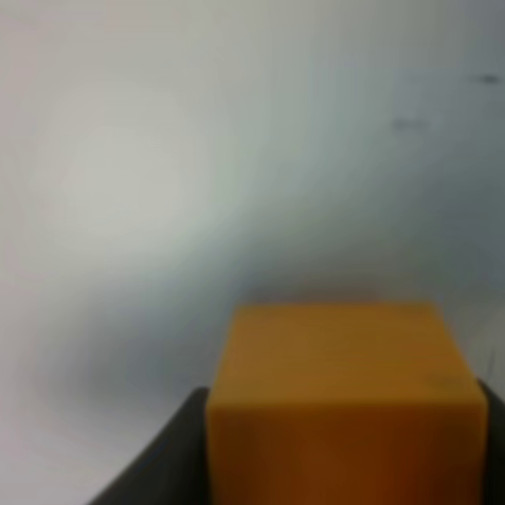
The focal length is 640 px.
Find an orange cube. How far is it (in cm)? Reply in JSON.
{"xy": [344, 407], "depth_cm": 10.0}
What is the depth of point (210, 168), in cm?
12.8
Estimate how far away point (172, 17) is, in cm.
12.1
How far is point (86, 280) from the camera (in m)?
0.13
